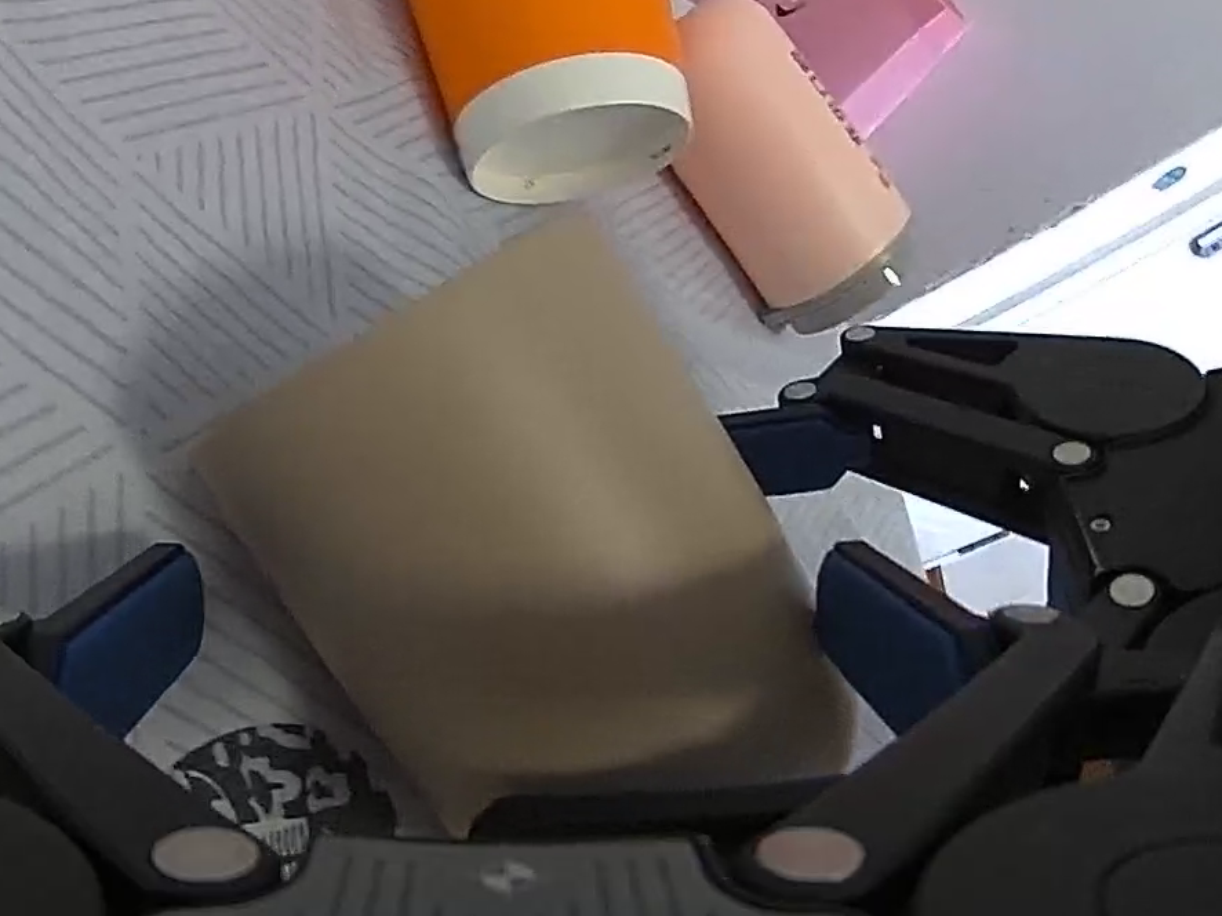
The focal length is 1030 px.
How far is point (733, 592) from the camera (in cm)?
13.7
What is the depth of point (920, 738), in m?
0.072
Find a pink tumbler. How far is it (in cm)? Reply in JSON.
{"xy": [790, 153], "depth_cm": 32.3}
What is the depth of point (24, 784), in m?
0.069
